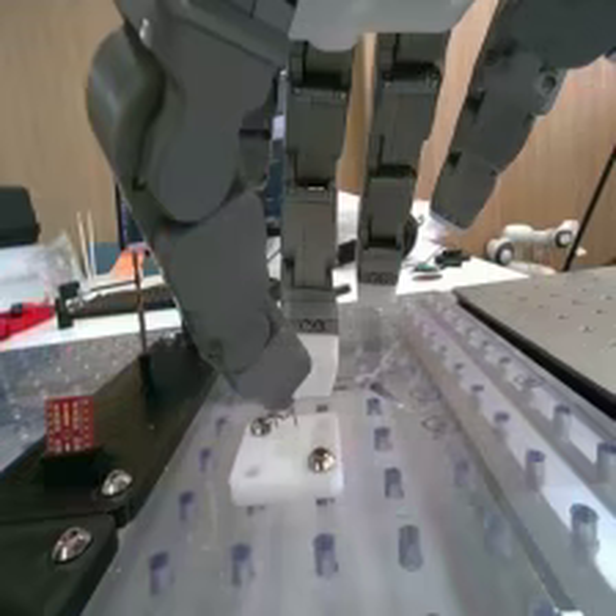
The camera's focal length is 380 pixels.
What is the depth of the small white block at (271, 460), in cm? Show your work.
Actual size ≈ 3.8 cm
Opposite edges: (235, 464), (339, 453)
Size in the image = sqrt((339 - 235)^2 + (464 - 453)^2) = 105 px
Distance = focal length * actual size / size in the image = 380 * 3.8 / 105 = 13.8 cm
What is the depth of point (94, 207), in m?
2.672
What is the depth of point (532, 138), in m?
2.468
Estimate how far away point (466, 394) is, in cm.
17.8
